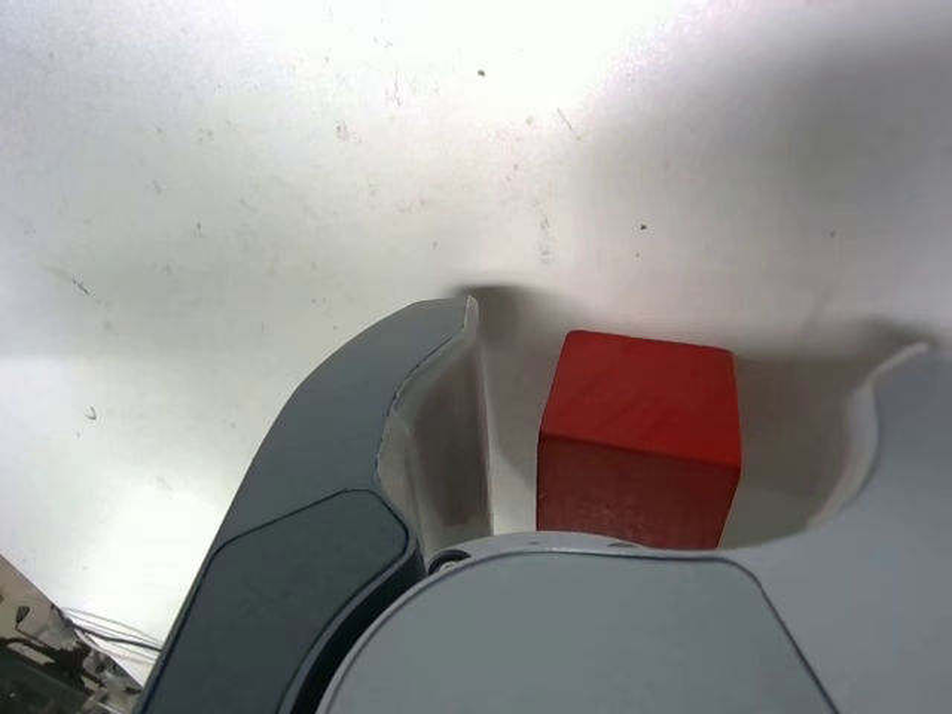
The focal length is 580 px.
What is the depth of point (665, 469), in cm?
11.6
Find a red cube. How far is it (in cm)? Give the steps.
Pixel: (640, 435)
Opposite edges: (540, 429), (739, 454)
Apparent span = sqrt((739 - 540)**2 + (454 - 429)**2) = 201 px
Physical span ~ 4.0 cm
Depth = focal length * physical span / apparent span = 580 * 4.0 / 201 = 11.5 cm
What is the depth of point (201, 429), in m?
0.23
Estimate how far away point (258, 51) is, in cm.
13.2
